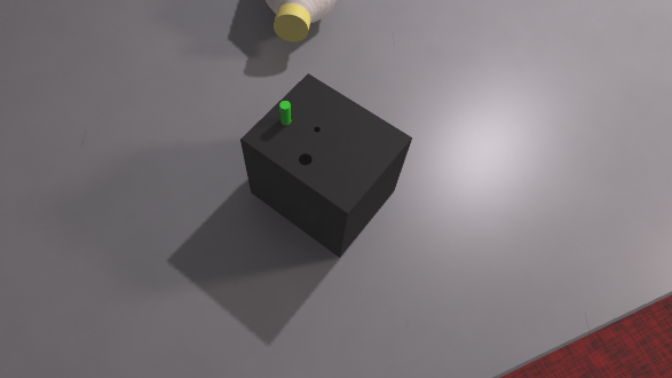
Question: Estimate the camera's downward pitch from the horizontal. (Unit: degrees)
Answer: 61

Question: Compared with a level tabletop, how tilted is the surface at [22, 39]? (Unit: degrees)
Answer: 0

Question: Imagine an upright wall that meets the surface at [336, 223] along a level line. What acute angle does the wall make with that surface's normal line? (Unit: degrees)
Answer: 90

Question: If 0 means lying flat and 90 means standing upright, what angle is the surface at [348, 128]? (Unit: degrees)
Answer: 0

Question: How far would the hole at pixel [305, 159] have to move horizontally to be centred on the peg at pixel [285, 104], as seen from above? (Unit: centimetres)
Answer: 3

